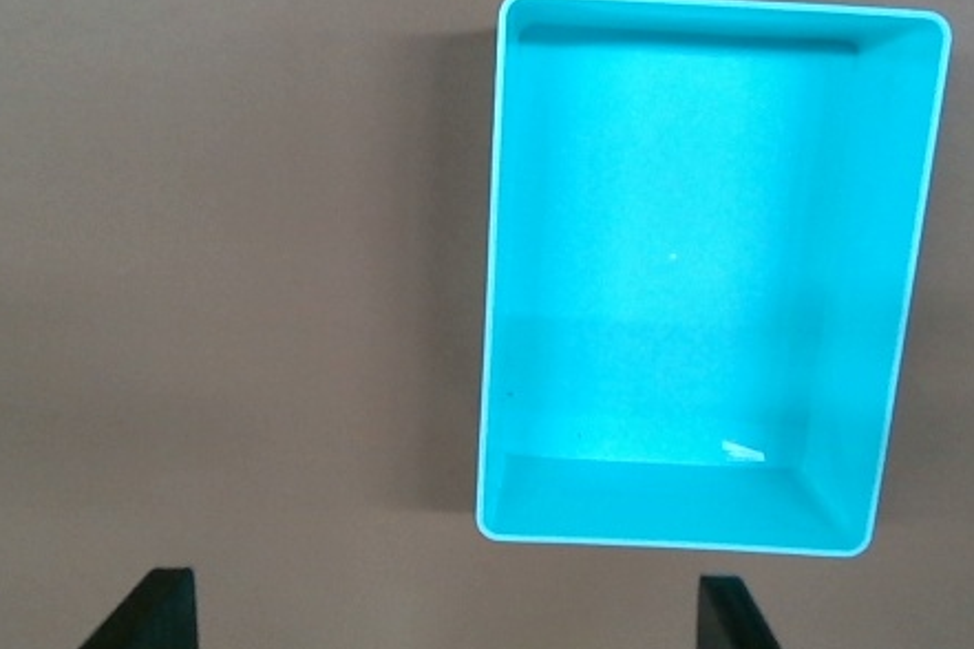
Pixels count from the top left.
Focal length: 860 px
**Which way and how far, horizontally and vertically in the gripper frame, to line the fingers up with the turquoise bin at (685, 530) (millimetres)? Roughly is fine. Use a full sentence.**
The alignment correction needed for the turquoise bin at (685, 530) in the gripper frame is 123 mm right and 139 mm down.

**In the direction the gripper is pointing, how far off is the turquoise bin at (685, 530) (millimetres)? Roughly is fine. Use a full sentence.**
The forward offset of the turquoise bin from the gripper's fingertips along the approach axis is 354 mm.

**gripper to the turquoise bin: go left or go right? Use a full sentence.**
In this image, the turquoise bin sits on the gripper's right.

